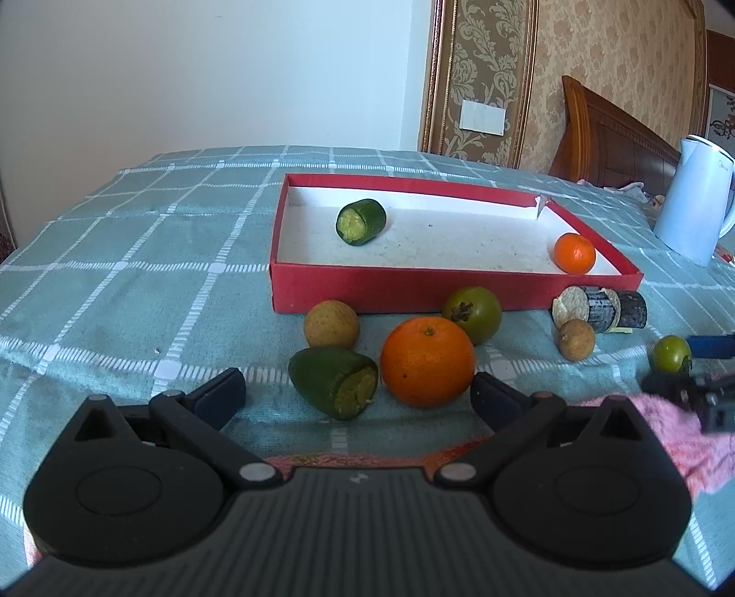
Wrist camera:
Between the small brown fruit seen at (575, 334) and the small orange seen at (427, 357), the bigger one in real life is the small orange.
direction to move the small orange seen at (427, 357) to reach the small brown fruit seen at (575, 334), left or right: right
The displacement taking the small brown fruit seen at (575, 334) to the red box seen at (448, 237), expressed in the camera's left/right, up/down and forward/back, is 0.05 m left, 0.08 m up and 0.13 m forward.
Pushing the red box seen at (448, 237) to the small orange seen at (427, 357) moves it, in depth from the camera, closer
The vertical direction in the picture that takes the small orange seen at (427, 357) to the red box seen at (448, 237) is up.
